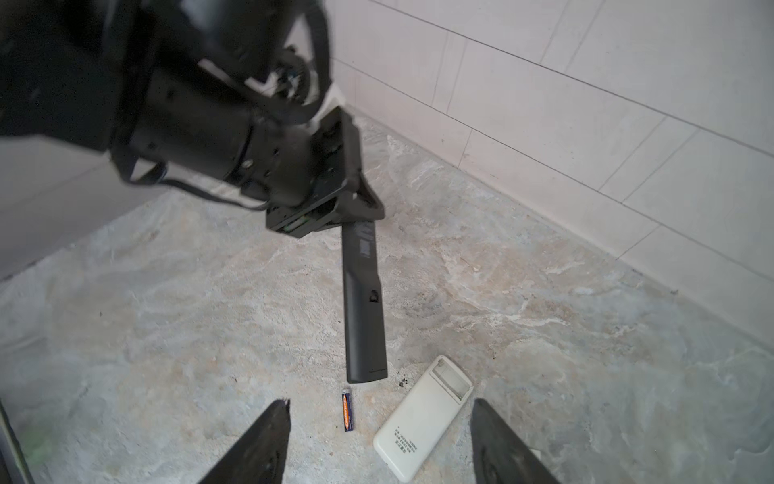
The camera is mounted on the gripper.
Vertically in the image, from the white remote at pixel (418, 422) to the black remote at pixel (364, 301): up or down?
up

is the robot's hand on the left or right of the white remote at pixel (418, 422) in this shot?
left

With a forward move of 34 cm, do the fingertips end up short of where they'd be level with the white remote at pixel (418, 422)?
No.

